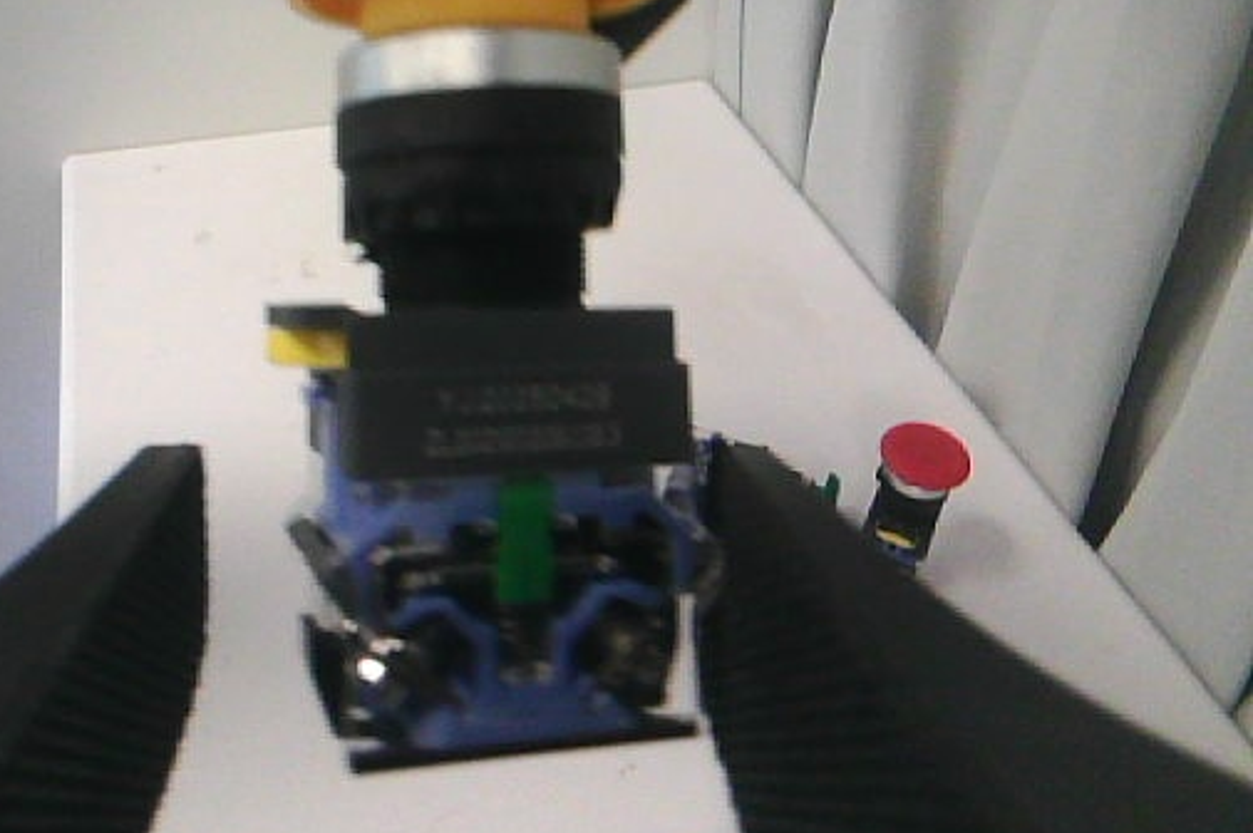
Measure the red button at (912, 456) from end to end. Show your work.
Actual span ≈ 3.7 cm
Edges: (882, 456), (968, 456)
Span in the image = 968 − 882 = 86 px
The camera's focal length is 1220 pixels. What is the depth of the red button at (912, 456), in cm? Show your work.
Depth = focal length × actual span / span in the image = 1220 × 3.7 / 86 = 52.5 cm
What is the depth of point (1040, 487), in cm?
63.0
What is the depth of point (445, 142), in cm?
10.9
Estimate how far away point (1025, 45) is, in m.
0.61
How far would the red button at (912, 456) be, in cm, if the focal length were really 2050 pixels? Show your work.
Depth = focal length × actual span / span in the image = 2050 × 3.7 / 86 = 88.2 cm
